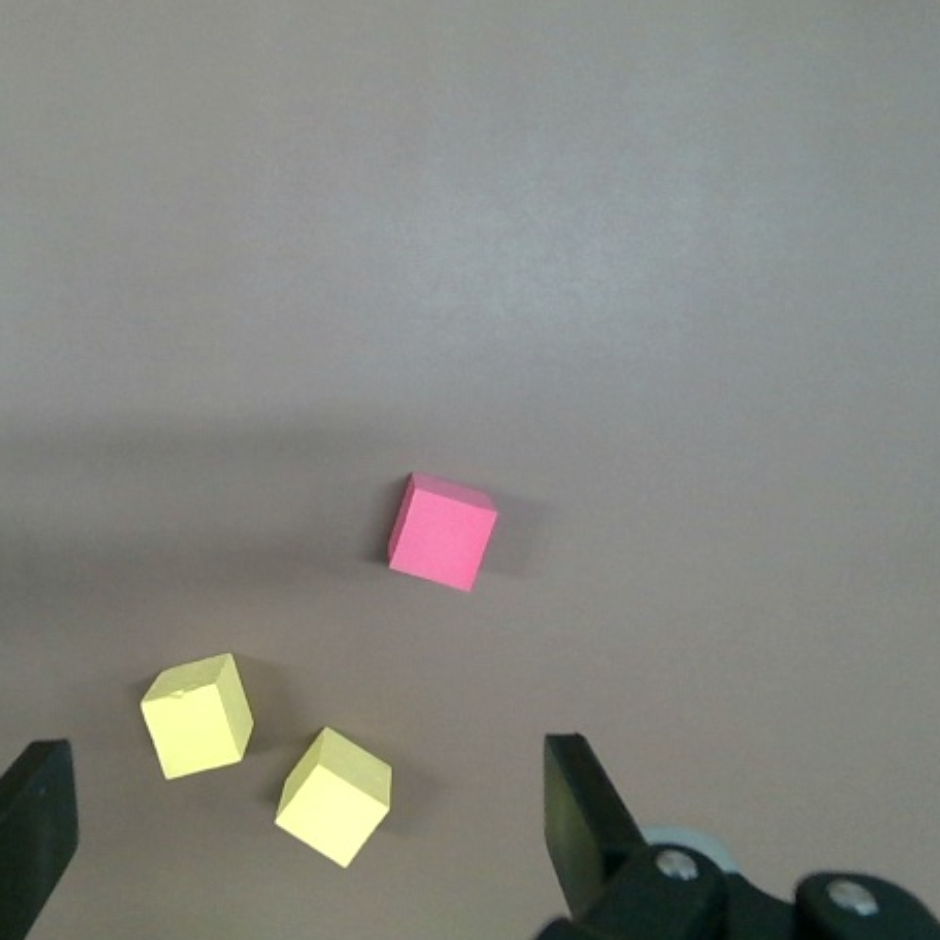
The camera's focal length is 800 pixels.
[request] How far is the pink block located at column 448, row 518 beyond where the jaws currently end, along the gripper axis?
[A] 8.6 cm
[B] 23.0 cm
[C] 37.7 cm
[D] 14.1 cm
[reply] [C]
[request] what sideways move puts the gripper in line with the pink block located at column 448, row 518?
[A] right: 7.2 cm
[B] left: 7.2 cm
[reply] [A]
